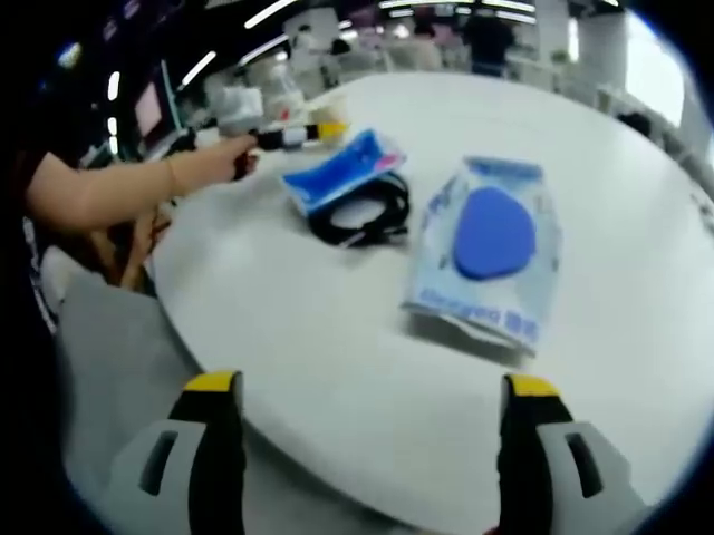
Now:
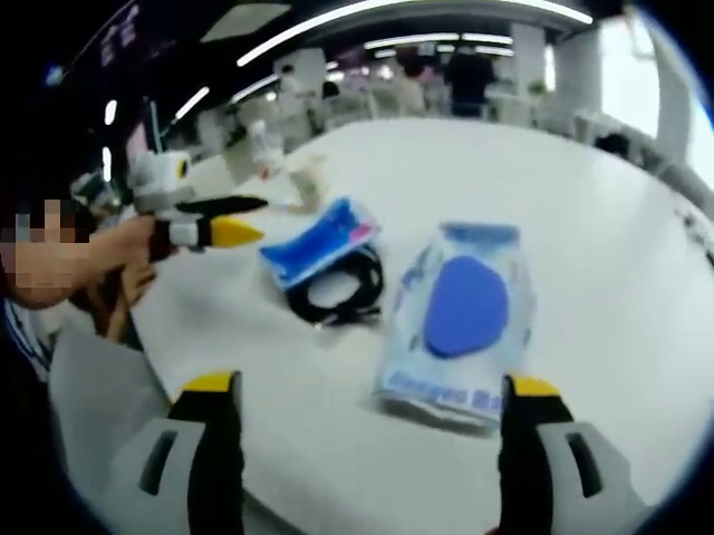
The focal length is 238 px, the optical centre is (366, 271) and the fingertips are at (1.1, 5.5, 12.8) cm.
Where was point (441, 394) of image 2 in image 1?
[474, 312]
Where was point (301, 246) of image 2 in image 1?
[325, 173]
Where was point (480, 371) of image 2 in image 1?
[511, 293]
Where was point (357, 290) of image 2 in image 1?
[383, 212]
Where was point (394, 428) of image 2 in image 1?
[422, 350]
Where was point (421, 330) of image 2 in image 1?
[449, 251]
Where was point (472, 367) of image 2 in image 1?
[503, 288]
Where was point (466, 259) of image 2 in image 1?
[492, 190]
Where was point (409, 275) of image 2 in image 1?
[436, 201]
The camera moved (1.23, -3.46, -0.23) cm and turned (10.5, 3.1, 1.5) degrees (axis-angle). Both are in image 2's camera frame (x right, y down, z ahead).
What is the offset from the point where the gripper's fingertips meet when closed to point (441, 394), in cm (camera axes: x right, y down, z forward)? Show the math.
Same point in image 1: (474, 312)
Lens distortion: too large to triangulate
Estimated depth ≈ 14.2 cm
Right of the camera ≈ 5.2 cm
Down from the camera ≈ 8.5 cm
From the fingertips = (right, down, depth) - fingertips = (5.2, 8.5, 14.2) - (1.1, 5.5, 12.8) = (4.1, 3.0, 1.4) cm
Between the fingers? no
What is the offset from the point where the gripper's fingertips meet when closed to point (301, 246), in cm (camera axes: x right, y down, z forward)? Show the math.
Same point in image 1: (325, 173)
Lens distortion: too large to triangulate
Estimated depth ≈ 27.2 cm
Right of the camera ≈ -7.6 cm
Down from the camera ≈ -2.9 cm
From the fingertips = (right, down, depth) - fingertips = (-7.6, -2.9, 27.2) - (1.1, 5.5, 12.8) = (-8.7, -8.4, 14.4) cm
Between the fingers? no
